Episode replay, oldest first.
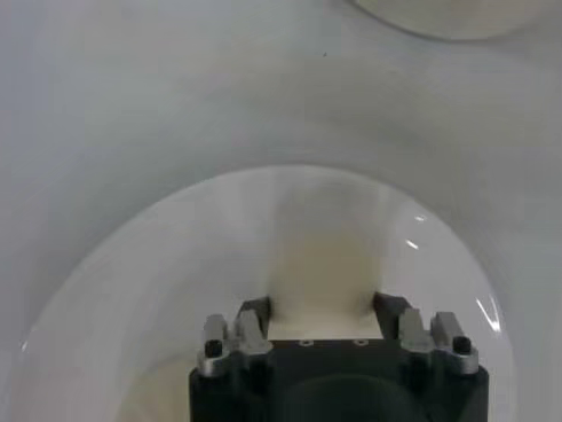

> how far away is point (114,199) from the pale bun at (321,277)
roughly 5.4 inches
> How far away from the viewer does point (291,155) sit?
roughly 9.9 inches
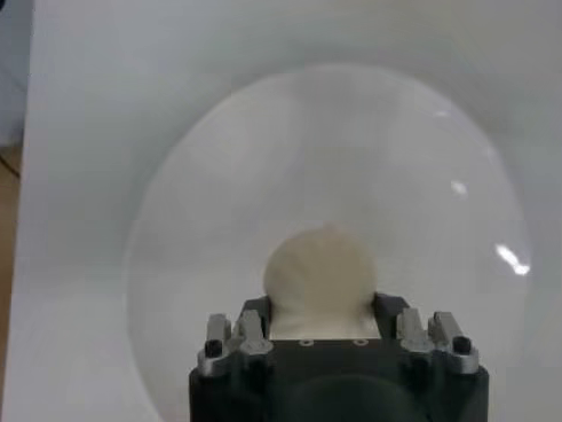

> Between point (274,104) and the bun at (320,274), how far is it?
roughly 4.9 inches
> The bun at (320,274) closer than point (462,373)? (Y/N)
N
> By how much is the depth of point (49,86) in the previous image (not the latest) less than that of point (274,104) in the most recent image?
1.5 inches
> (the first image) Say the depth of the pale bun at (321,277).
roughly 9.7 inches
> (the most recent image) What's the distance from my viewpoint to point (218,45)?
roughly 10.8 inches
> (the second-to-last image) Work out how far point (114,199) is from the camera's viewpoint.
roughly 9.2 inches
